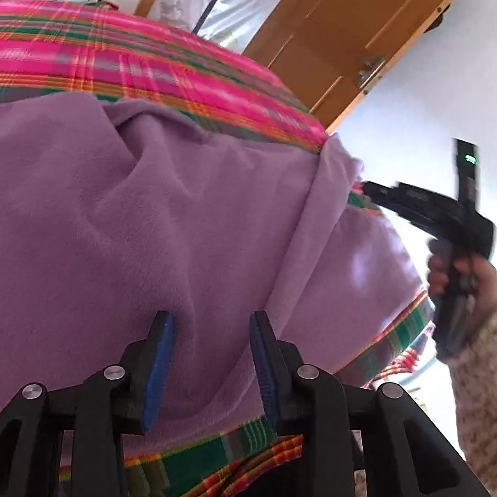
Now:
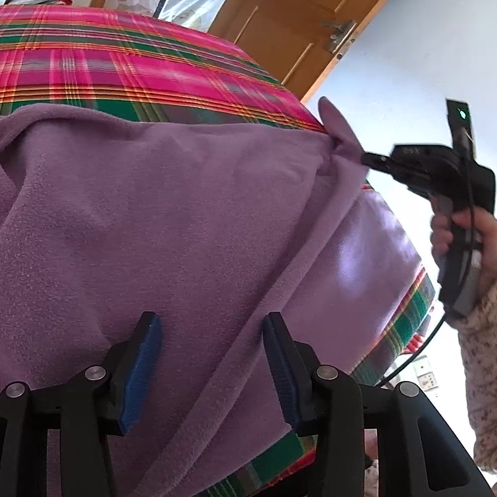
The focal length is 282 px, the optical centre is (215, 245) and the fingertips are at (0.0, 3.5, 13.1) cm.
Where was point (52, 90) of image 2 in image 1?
[125, 90]
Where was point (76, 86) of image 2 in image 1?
[145, 91]
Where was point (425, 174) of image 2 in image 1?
[428, 217]
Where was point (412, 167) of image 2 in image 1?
[416, 209]
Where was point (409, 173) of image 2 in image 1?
[411, 212]
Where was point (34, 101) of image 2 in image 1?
[112, 95]
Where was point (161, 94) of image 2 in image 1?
[214, 110]
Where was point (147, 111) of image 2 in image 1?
[205, 122]
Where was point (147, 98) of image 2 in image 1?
[203, 112]
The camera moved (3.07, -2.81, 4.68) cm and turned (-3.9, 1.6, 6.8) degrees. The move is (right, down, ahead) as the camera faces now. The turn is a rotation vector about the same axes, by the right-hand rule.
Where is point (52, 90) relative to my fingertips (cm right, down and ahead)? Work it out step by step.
In image 1: (125, 90)
Lens distortion: too large to triangulate
Estimated depth: about 21.2 cm
Right of the camera: about -16.0 cm
Down from the camera: about -15.3 cm
Offset = (right, down, depth) - fingertips = (-16.0, -15.3, 21.2) - (0.0, 3.5, 13.1) = (-16.0, -18.8, 8.1) cm
Would the fingertips close on that exact spot? no
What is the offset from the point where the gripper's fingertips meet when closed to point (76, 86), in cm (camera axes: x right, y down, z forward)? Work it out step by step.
In image 1: (145, 91)
Lens distortion: too large to triangulate
Estimated depth: about 23.1 cm
Right of the camera: about -14.2 cm
Down from the camera: about -16.3 cm
Offset = (right, down, depth) - fingertips = (-14.2, -16.3, 23.1) - (0.0, 3.5, 13.1) = (-14.2, -19.8, 10.0) cm
Would the fingertips close on that exact spot? no
